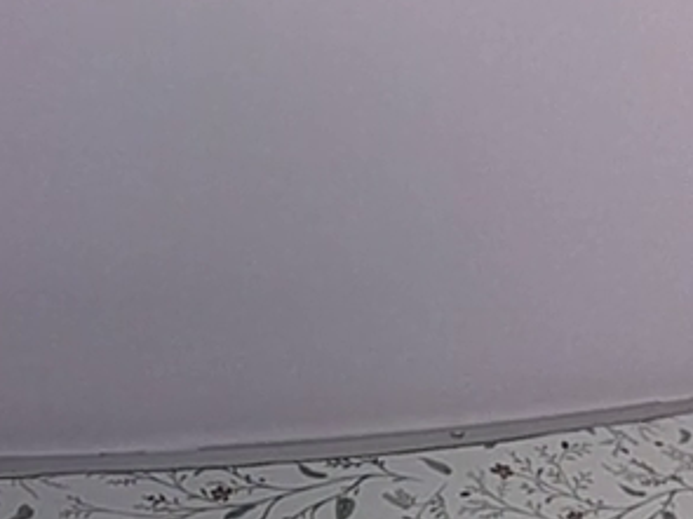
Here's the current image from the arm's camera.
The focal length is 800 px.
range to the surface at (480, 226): 61.9 centimetres
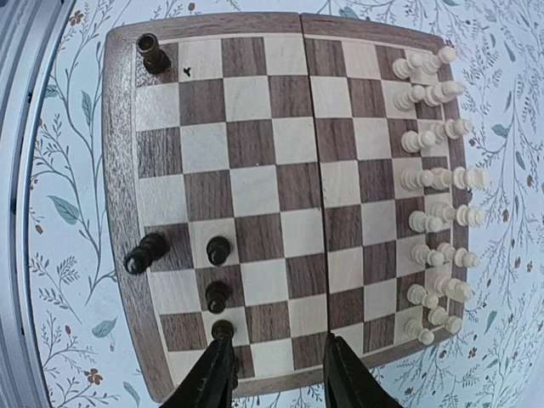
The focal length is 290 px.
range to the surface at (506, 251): 26.6 centimetres
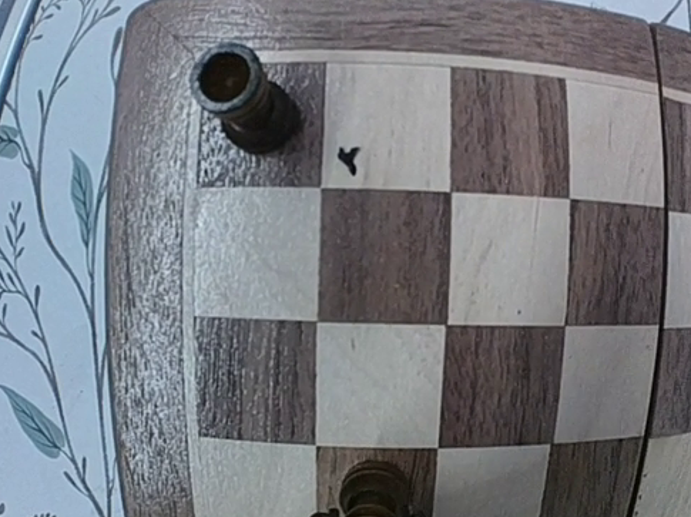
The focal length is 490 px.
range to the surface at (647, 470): 10.8 centimetres
